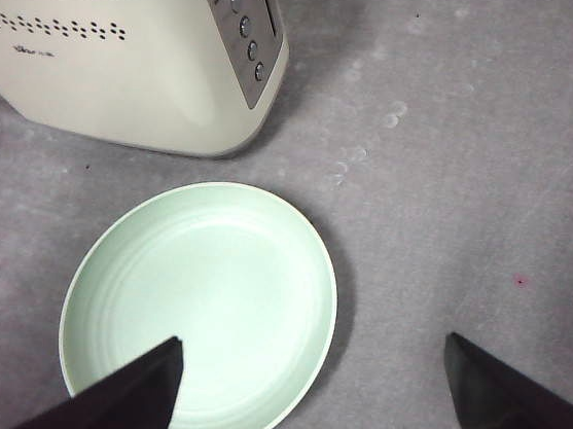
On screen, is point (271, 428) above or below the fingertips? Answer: In the camera image, point (271, 428) is below the fingertips.
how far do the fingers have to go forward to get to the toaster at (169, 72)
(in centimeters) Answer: 21.9 cm in the pointing direction.
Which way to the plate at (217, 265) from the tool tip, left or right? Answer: left
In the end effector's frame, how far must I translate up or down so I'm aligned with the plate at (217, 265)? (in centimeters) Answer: The TCP, moving up or down in gripper coordinates to center on the plate at (217, 265), needs to go 7.9 cm down.
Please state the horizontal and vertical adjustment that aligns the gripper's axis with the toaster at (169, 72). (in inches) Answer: The gripper should go 3.7 in left and 2.5 in up.
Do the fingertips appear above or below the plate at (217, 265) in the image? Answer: In the image, the fingertips are below the plate at (217, 265).
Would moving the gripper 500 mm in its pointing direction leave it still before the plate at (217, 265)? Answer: no
